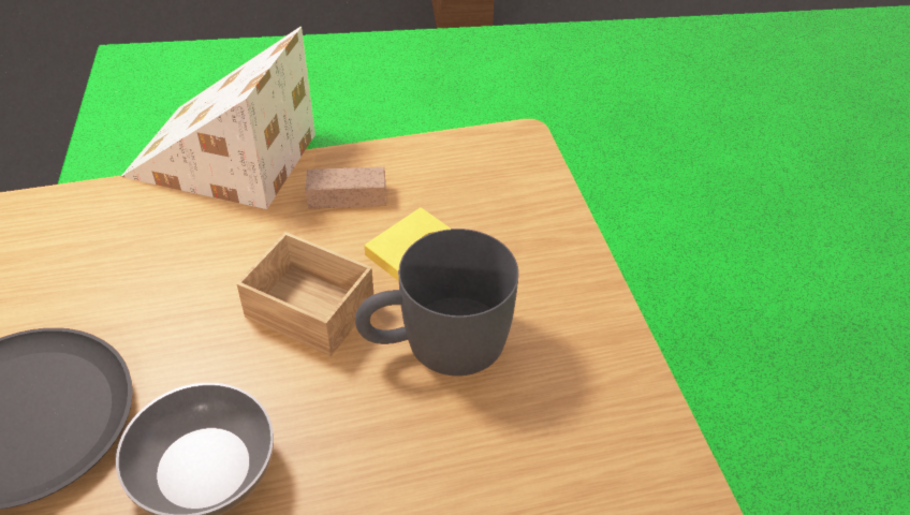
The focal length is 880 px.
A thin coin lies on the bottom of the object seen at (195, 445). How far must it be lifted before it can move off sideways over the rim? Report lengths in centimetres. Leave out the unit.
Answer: 2.4
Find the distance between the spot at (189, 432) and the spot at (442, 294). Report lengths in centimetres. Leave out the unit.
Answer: 19.7
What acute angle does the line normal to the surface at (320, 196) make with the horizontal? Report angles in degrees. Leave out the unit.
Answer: 0
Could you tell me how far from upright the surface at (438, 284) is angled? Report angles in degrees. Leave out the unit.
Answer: 7
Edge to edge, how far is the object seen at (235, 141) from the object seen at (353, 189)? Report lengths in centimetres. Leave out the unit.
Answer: 2.3
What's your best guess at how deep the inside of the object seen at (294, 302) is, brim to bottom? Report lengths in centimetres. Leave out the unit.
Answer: 3.4
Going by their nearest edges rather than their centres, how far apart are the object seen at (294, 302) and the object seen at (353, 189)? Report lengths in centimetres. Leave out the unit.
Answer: 6.2
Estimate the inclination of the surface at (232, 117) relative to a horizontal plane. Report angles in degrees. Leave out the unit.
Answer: 90
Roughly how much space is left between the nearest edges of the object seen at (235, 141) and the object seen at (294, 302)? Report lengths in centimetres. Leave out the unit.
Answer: 6.8
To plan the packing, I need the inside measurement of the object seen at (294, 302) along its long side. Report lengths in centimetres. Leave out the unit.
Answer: 6.9
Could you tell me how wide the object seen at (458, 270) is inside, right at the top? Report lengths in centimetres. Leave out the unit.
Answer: 7.6
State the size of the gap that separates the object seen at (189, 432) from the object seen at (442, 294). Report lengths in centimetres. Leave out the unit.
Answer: 7.9
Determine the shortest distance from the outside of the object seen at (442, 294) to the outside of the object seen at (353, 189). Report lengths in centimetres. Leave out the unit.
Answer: 10.7
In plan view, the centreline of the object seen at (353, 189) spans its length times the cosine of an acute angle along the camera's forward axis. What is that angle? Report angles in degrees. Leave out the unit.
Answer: 85
